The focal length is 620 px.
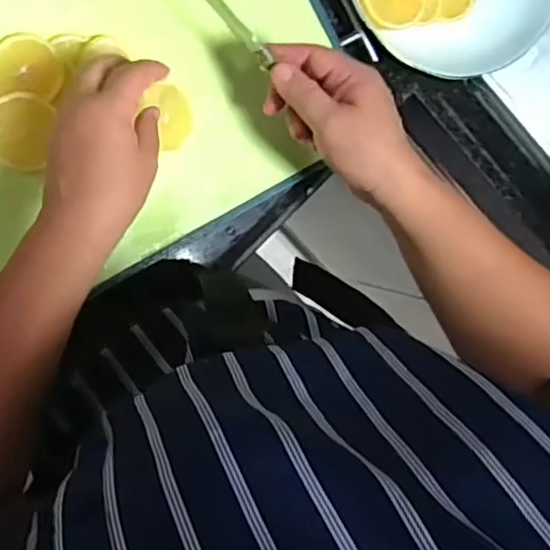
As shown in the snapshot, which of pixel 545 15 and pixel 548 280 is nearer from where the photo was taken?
pixel 548 280

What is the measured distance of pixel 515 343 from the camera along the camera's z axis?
0.43 metres

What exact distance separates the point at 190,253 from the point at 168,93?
0.13 metres

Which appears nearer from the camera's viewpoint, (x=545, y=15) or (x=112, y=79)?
(x=112, y=79)

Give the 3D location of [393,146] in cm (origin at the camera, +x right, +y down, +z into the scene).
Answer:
(7.1, -8.5, 42.2)

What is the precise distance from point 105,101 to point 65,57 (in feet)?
0.36

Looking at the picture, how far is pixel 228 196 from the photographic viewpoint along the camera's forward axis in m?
0.50

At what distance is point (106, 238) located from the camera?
35.2cm

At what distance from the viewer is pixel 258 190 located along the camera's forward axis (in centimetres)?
51.0

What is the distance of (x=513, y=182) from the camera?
62.2 cm

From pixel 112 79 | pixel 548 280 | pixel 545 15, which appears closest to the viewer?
pixel 112 79

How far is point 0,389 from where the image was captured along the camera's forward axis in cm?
32.3

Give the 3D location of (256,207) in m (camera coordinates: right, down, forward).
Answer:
(-0.020, -0.058, 0.524)

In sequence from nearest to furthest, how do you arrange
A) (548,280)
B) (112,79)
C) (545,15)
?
(112,79), (548,280), (545,15)

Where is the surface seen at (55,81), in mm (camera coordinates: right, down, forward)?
(-162, -144, 425)

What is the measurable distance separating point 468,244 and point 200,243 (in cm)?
19.3

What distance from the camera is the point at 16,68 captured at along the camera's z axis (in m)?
0.42

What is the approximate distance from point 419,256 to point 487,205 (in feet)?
0.68

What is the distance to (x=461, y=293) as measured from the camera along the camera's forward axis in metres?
0.44

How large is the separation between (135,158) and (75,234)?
0.06 metres

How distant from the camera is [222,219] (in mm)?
510

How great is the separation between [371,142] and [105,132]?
172 mm
